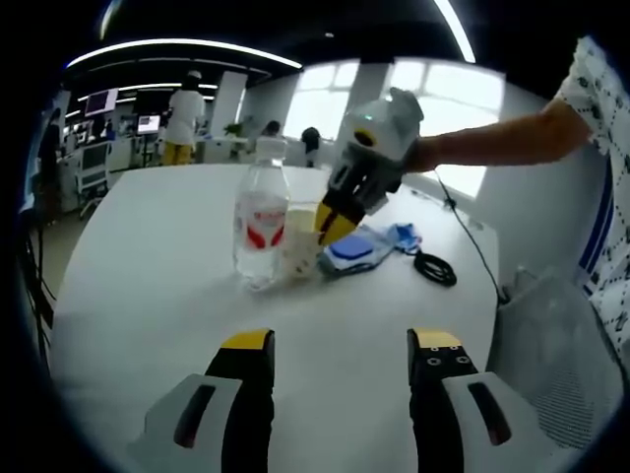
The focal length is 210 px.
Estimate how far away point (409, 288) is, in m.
0.344
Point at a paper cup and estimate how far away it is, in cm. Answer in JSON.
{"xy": [300, 246], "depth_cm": 26.1}
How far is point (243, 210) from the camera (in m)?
0.198
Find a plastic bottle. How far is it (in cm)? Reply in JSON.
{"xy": [261, 207], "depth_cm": 19.5}
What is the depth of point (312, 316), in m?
0.236
